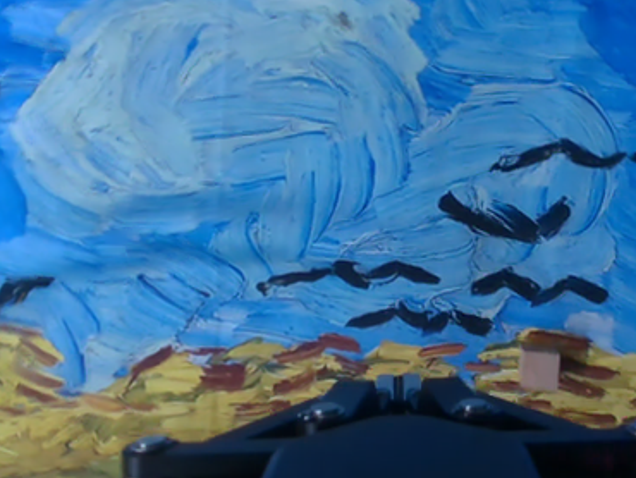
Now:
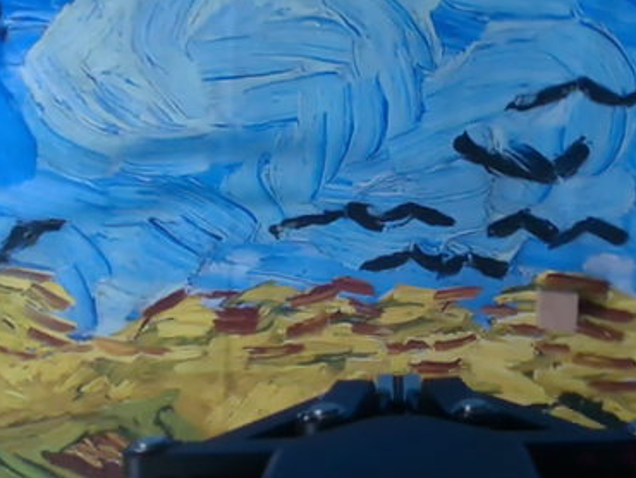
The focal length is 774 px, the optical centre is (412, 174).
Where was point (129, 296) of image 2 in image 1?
[117, 353]
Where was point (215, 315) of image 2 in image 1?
[202, 372]
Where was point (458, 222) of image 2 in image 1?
[442, 280]
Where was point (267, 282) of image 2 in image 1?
[254, 339]
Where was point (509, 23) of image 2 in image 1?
[494, 86]
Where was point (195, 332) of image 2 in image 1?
[182, 389]
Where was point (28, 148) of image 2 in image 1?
[18, 205]
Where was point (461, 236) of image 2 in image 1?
[446, 293]
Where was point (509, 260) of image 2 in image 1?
[493, 317]
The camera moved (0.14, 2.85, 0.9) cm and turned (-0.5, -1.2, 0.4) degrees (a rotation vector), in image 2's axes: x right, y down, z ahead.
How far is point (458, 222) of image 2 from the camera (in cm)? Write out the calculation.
In image 1: (442, 280)
Lens distortion: small
Without the rotation = (442, 280) rotated by (0.5, 1.2, -0.4) degrees = (459, 273)
Parallax in y = 273 - 222 = 51 px
Pixels from centre = 273 - 174 = 99 px
Depth = (focal length * move down - pixels from centre * move ahead) / parallax = (774 * 2.85 - 99 * 0.9) / 51 = (2205.9 - 89.1) / 51 = 2116.8 / 51 = 41.5 cm
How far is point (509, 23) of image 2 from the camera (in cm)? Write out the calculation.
In image 1: (494, 86)
Lens distortion: small
Without the rotation = (494, 86) rotated by (0.5, 1.2, -0.4) degrees = (510, 78)
Parallax in y = 78 - 23 = 55 px
Pixels from centre = 78 - 174 = -96 px
Depth = (focal length * move down - pixels from centre * move ahead) / parallax = (774 * 2.85 - (-96) * 0.9) / 55 = (2205.9 - (-86.4)) / 55 = 2292.3 / 55 = 41.7 cm
